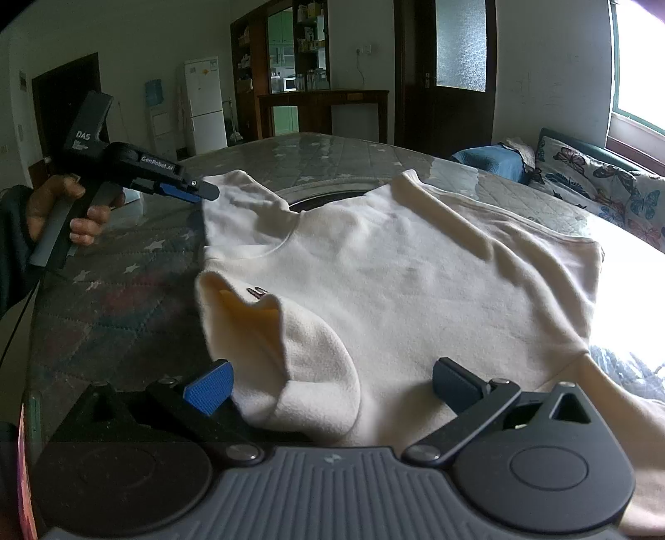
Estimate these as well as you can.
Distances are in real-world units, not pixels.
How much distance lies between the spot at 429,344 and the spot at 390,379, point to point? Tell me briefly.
~1.3 inches

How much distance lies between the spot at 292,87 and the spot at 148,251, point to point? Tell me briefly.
~191.7 inches

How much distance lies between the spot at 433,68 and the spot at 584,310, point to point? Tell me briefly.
~104.8 inches

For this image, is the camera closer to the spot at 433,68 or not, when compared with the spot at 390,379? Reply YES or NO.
NO

